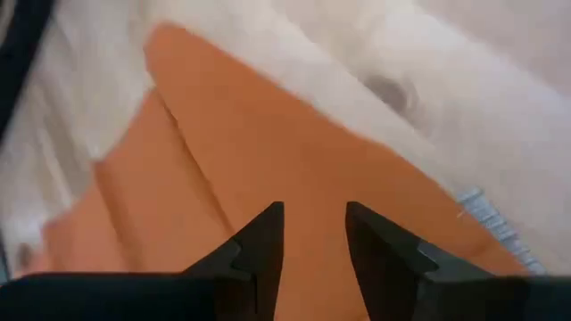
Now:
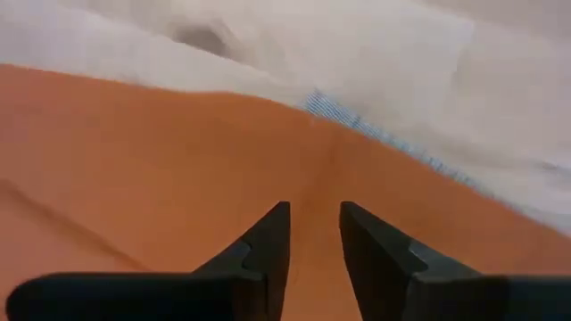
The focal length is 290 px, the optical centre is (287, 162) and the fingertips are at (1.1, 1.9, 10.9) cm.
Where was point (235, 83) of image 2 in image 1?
[399, 142]
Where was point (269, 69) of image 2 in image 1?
[437, 144]
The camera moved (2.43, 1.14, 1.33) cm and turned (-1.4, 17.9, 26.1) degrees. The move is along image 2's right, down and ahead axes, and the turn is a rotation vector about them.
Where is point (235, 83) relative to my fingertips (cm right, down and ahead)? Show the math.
In image 1: (399, 142)
Lens distortion: small
Without the rotation = (399, 142) rotated by (1.4, -17.9, -26.1) degrees = (286, 111)
Shift in x = 286 − 235 = 51 px
Pixels from centre = 286 − 287 = -1 px
Depth = (focal length × move right − pixels from centre × move ahead) / shift = (290 × 2.43 − (-1) × 1.33) / 51 = (704.7 − (-1.33)) / 51 = 706.03 / 51 = 13.8 cm
Right of the camera = (x − centre x) × depth / focal length = (235 − 287) × 13.8 / 290 = -2.5 cm
Down from the camera = (y − centre y) × depth / focal length = (83 − 162) × 13.8 / 290 = -3.8 cm
From the fingertips = (right, down, depth) − fingertips = (-2.5, -3.8, 13.8) − (1.1, 1.9, 10.9) = (-3.6, -5.7, 2.9) cm
Would the fingertips close on that exact spot? no
